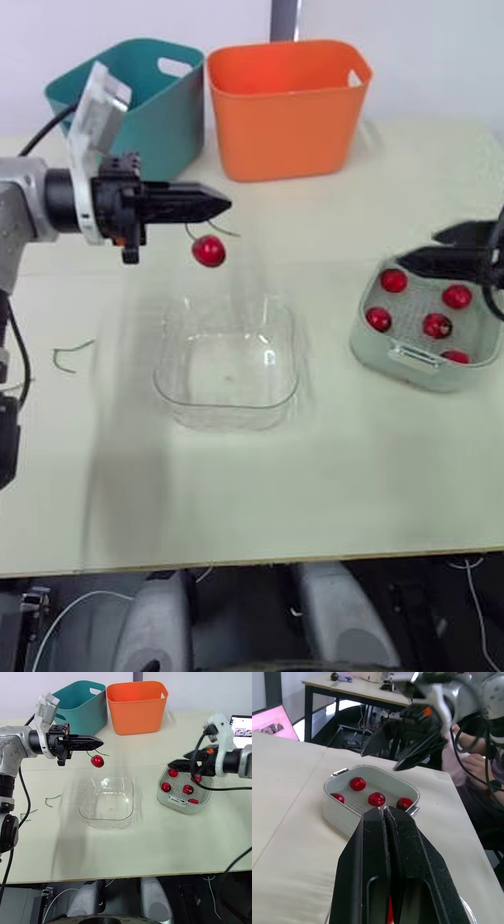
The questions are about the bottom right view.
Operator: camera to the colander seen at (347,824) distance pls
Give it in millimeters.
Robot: Approximately 325 millimeters.
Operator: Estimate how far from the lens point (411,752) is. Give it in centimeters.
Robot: Approximately 26.6 centimeters.
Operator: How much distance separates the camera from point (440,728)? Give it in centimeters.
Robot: Approximately 26.5 centimeters.
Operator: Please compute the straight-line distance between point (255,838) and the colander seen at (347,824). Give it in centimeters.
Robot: Approximately 14.8 centimeters.
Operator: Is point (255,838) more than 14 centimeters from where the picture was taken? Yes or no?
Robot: Yes.
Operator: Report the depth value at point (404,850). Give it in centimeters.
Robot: Approximately 6.4 centimeters.
